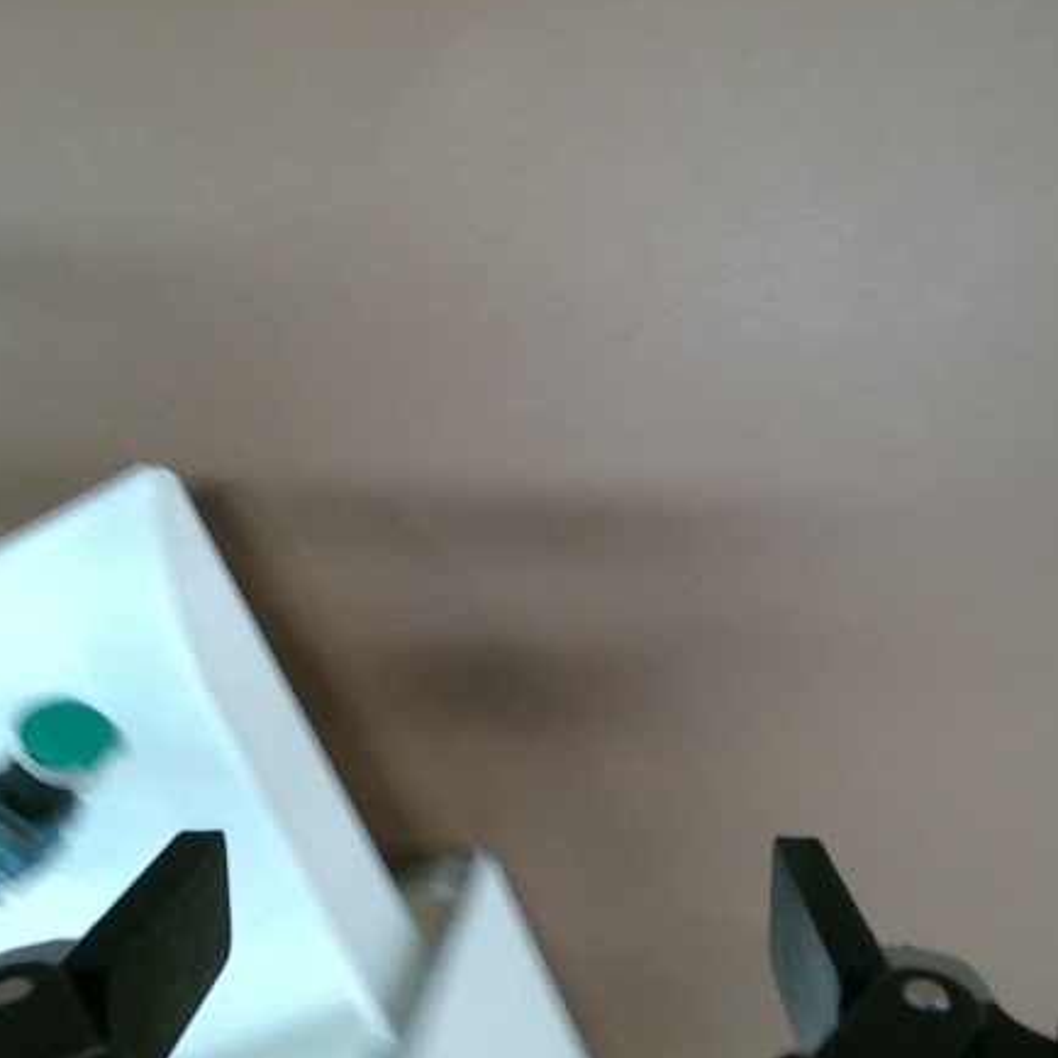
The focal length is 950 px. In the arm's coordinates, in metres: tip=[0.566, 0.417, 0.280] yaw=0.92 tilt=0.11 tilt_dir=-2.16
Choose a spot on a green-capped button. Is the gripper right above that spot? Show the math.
Green-capped button: pixel (64, 734)
Where the gripper would land: (608, 574)
Gap right in the picture ≈ -0.215 m
Gap up in the picture ≈ -0.049 m
Picture right, in the arm's axes = (cos(yaw), sin(yaw)) = (cos(0.92), sin(0.92)) = (0.606, 0.796)
Picture up, in the arm's axes = (-sin(yaw), cos(yaw)) = (-0.796, 0.606)
Move = gap right × picture right + gap up × picture up = -0.215 × (0.606, 0.796) + (-0.049) × (-0.796, 0.606) = (-0.091, -0.201) m
New position = tip + move = (0.566, 0.417) + (-0.091, -0.201) = (0.475, 0.216) m
Distance to move = √((-0.091)² + (-0.201)²) = 0.221 m
Lined up (within 0.02 m)? 0.221 ≥ 0.02, so no
